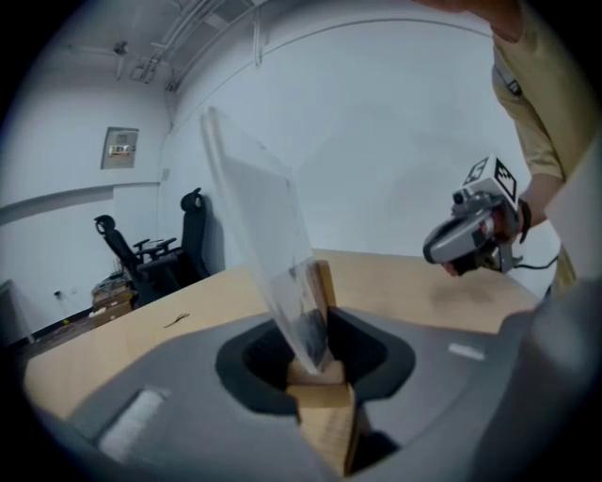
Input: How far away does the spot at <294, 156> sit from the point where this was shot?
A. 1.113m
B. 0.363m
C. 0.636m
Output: C
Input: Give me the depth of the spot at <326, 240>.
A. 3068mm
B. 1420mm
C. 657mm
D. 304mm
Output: C
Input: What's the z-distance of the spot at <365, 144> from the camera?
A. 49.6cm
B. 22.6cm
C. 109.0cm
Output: A
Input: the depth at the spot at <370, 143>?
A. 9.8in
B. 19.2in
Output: B
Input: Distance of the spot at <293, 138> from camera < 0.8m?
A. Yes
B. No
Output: A
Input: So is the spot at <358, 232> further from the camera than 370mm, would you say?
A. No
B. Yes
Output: B
